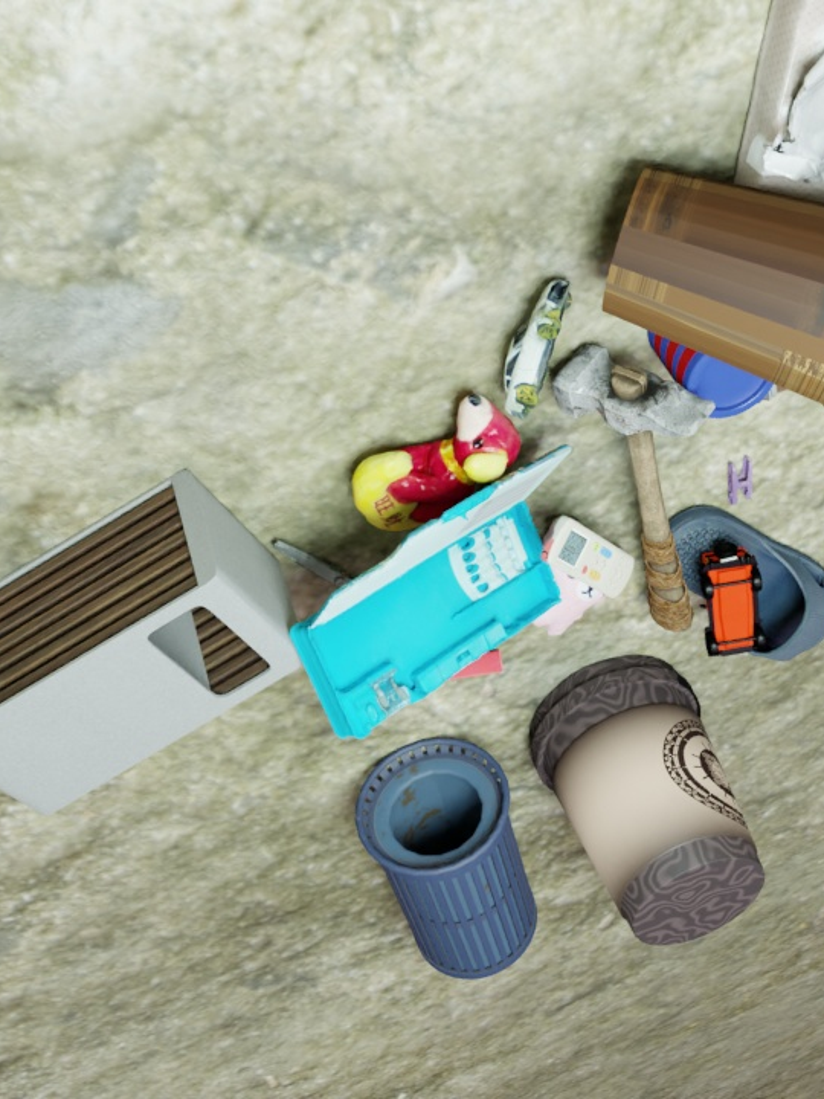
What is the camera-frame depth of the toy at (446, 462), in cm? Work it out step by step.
Edges: (361, 514), (511, 420)
True span across the line of sight: about 13.1 cm
Apparent span = sqrt((511 - 361)^2 + (514 - 420)^2) = 177 px
Focal length: about 1400 px
Depth = focal length * true span / apparent span = 1400 * 13.1 / 177 = 103.6 cm
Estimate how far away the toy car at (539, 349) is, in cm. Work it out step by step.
Edges: (556, 276), (510, 418)
True span across the line of sight: about 10.6 cm
Apparent span = sqrt((556 - 510)^2 + (418 - 276)^2) = 149 px
Depth = focal length * true span / apparent span = 1400 * 10.6 / 149 = 99.6 cm
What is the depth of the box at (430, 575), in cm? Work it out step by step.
Edges: (291, 638), (571, 447)
True span across the line of sight: about 24.9 cm
Apparent span = sqrt((571 - 291)^2 + (638 - 447)^2) = 339 px
Depth = focal length * true span / apparent span = 1400 * 24.9 / 339 = 102.8 cm
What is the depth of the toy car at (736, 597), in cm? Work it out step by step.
Edges: (726, 540), (734, 654)
True span across the line of sight: about 9.8 cm
Apparent span = sqrt((734 - 726)^2 + (654 - 540)^2) = 114 px
Depth = focal length * true span / apparent span = 1400 * 9.8 / 114 = 120.4 cm
